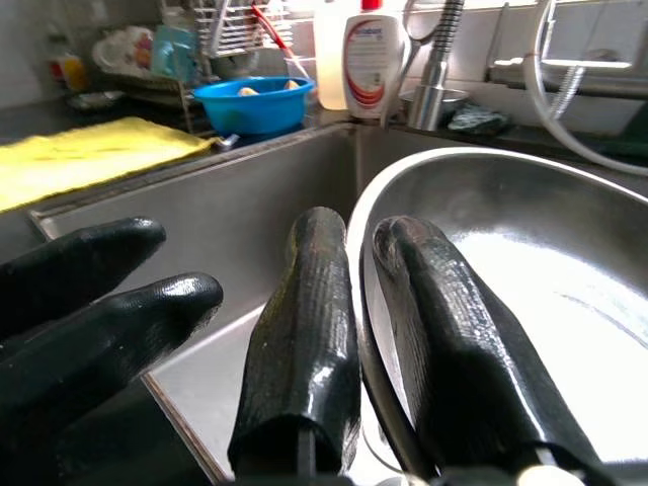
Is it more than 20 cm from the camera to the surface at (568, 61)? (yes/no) yes
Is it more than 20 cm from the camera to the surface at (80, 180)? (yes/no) yes
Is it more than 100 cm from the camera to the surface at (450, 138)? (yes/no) no
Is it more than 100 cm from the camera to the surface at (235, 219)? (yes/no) no
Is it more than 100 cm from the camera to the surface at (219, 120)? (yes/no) no
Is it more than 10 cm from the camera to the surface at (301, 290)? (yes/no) no
